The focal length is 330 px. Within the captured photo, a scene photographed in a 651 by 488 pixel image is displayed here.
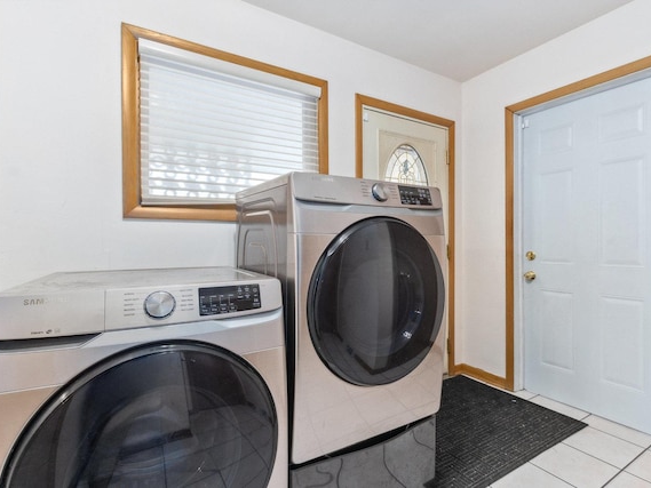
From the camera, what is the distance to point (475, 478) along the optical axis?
1571 millimetres

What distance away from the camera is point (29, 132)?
1.45 metres

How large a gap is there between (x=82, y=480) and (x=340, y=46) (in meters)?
2.48

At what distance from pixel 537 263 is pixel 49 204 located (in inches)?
117

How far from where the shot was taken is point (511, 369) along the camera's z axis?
249 centimetres

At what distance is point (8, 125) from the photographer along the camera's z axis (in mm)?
1422

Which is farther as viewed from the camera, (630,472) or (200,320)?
(630,472)

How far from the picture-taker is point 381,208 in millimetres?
1279

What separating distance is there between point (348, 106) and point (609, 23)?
1.64m

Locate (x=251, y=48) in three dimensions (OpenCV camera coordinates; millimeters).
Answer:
(-423, -1120, 1929)

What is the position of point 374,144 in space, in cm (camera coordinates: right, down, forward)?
(36, -72, 241)

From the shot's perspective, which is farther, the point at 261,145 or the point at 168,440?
the point at 261,145

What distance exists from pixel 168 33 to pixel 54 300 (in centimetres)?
152

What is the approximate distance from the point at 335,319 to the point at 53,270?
1.27m

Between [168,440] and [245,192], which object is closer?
[168,440]

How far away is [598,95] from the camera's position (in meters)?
2.13

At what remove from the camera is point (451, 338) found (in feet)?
9.20

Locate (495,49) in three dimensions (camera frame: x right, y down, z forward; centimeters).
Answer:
(123, -140, 238)

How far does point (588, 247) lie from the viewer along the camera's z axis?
218cm

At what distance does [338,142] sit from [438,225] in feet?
3.56

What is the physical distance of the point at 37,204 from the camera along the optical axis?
147cm

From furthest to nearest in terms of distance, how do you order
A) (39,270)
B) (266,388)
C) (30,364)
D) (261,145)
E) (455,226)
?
1. (455,226)
2. (261,145)
3. (39,270)
4. (266,388)
5. (30,364)

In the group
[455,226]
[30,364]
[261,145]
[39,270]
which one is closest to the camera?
[30,364]
